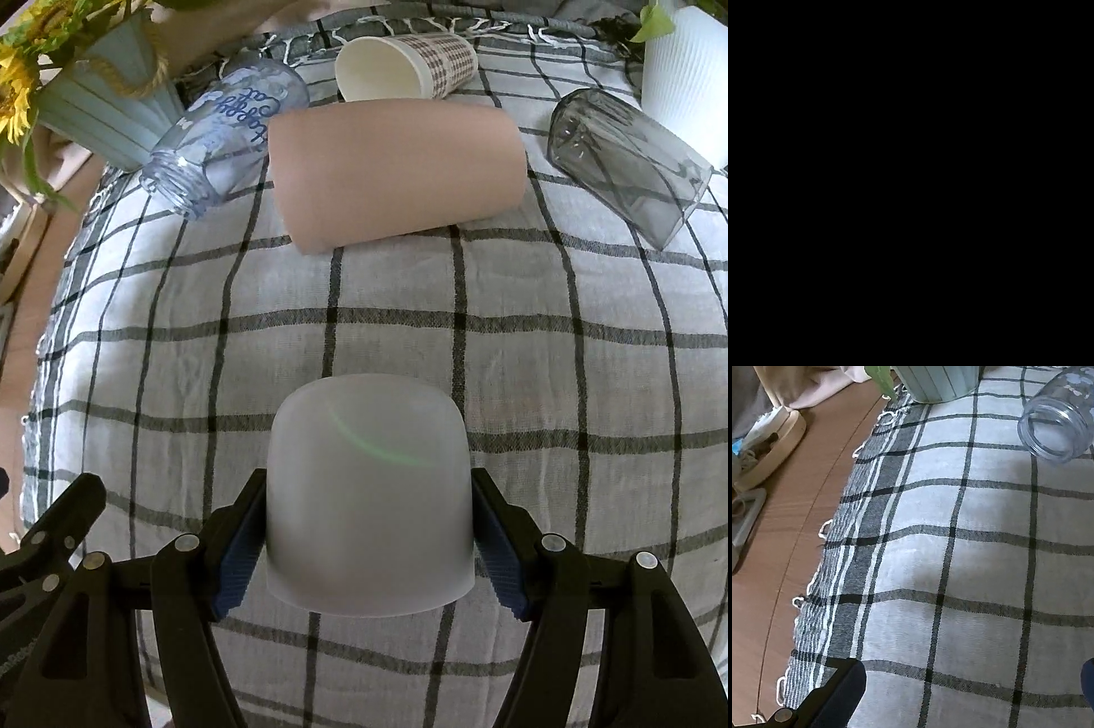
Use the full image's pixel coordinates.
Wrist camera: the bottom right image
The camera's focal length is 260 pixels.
Report the depth value at point 1010,392.

11.1 inches

Looking at this photo, what's the depth of the cloth located at 976,552?

7.4 inches

What depth does the camera see point 774,464 at?

14.9 inches

If you stretched a string from the cloth located at 976,552 straight to point 934,471, how long would it be?

3.9 inches

Give me the range from the camera to point 753,657.

9.2 inches

